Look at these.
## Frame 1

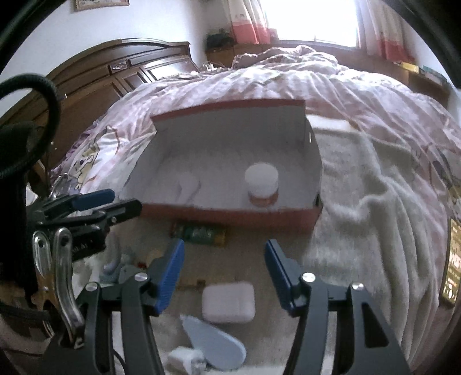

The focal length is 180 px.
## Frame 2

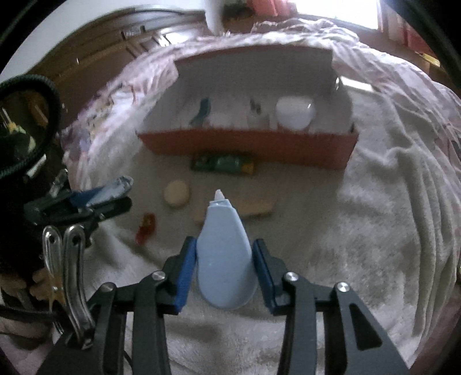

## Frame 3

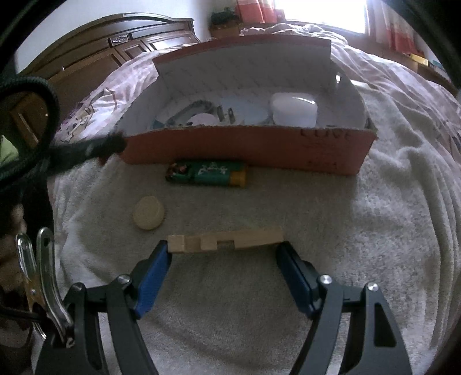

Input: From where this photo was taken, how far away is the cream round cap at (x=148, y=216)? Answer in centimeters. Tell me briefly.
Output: Close to 14.6 centimetres.
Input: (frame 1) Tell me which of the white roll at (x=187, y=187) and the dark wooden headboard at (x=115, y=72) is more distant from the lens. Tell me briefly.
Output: It's the dark wooden headboard.
